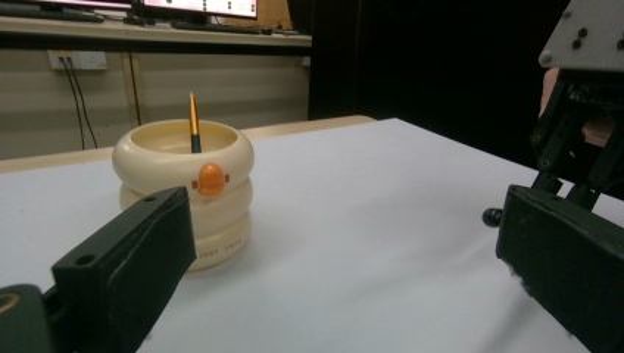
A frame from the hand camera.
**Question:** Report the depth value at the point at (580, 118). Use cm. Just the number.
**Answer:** 23.1

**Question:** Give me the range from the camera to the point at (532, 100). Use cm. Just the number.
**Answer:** 95.9

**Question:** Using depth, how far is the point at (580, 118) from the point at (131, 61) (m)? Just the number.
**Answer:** 1.498

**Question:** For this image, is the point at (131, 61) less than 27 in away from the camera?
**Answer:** no

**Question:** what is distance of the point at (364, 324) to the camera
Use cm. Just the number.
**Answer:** 22.7

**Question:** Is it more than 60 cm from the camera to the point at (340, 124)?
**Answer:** yes

